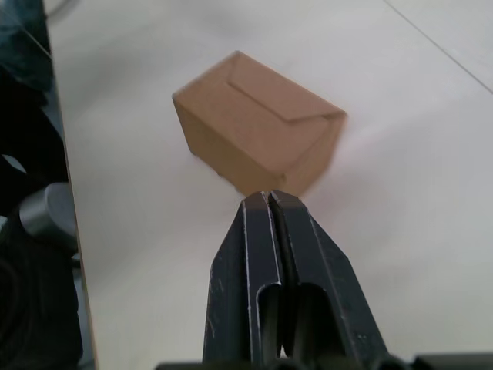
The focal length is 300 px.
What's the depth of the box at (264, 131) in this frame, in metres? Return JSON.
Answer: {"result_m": 0.197}
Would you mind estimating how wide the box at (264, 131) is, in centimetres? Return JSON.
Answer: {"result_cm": 12.1}
